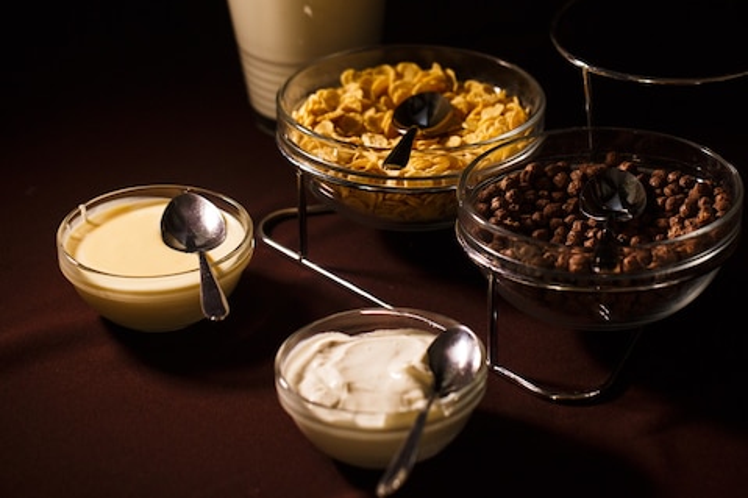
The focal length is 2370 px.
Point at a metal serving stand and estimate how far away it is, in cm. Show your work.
Pixel: (374, 300)
Opposite edges: (267, 216), (605, 394)
Apparent span = sqrt((605 - 267)^2 + (394 - 216)^2) = 382 px
Real span ≈ 20.6 cm
Depth = focal length * real span / apparent span = 2370 * 20.6 / 382 = 127.8 cm
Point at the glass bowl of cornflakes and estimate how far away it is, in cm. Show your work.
Pixel: (367, 131)
Opposite edges: (283, 150), (545, 100)
Apparent span = sqrt((545 - 283)^2 + (150 - 100)^2) = 267 px
Real span ≈ 14.7 cm
Depth = focal length * real span / apparent span = 2370 * 14.7 / 267 = 130.5 cm
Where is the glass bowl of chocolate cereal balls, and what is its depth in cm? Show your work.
Pixel: (600, 222)
Opposite edges: (456, 225), (740, 219)
Apparent span = sqrt((740 - 456)^2 + (225 - 219)^2) = 284 px
Real span ≈ 14.2 cm
Depth = focal length * real span / apparent span = 2370 * 14.2 / 284 = 118.5 cm
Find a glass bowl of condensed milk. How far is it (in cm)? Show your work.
Pixel: (144, 259)
Opposite edges: (58, 255), (250, 259)
Apparent span = sqrt((250 - 58)^2 + (259 - 255)^2) = 192 px
Real span ≈ 9.9 cm
Depth = focal length * real span / apparent span = 2370 * 9.9 / 192 = 122.2 cm
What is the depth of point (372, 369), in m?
1.13
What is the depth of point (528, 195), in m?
1.20
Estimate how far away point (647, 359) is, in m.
1.19
